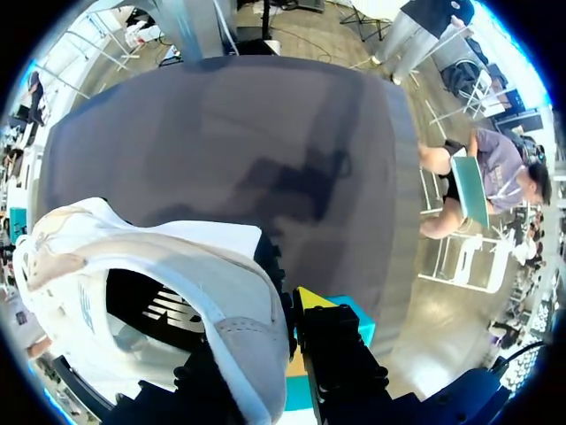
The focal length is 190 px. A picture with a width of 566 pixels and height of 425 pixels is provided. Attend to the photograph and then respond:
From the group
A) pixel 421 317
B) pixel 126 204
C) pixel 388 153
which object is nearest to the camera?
pixel 126 204

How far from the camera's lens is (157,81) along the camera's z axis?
13.70 inches

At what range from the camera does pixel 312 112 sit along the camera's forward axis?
39.9 centimetres

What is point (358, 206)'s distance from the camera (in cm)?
41.7

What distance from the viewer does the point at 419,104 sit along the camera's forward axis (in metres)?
1.304

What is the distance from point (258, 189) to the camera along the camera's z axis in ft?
1.283

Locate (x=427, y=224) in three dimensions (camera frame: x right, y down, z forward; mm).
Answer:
(921, 49, 918)

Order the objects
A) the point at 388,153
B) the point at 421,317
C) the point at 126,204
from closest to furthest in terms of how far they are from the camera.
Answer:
the point at 126,204
the point at 388,153
the point at 421,317

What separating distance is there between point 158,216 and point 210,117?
26.1 cm

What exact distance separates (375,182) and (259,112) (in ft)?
1.077

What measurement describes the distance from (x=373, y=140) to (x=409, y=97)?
1.721 metres

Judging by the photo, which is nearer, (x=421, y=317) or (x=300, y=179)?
(x=300, y=179)

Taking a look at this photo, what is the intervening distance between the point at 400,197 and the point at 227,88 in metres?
0.531

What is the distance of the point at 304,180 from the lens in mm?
401

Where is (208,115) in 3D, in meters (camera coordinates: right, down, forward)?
(-0.174, -0.239, 0.372)

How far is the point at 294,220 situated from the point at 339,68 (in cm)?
46.4

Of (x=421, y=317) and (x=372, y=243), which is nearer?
(x=372, y=243)

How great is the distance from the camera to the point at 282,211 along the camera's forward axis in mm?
398

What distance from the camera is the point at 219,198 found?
1.256 ft

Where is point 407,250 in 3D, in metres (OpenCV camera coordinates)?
(0.356, 0.095, 0.439)

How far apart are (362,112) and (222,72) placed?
39.0 centimetres

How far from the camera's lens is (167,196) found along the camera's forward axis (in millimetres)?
369

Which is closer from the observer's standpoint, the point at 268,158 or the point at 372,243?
the point at 268,158
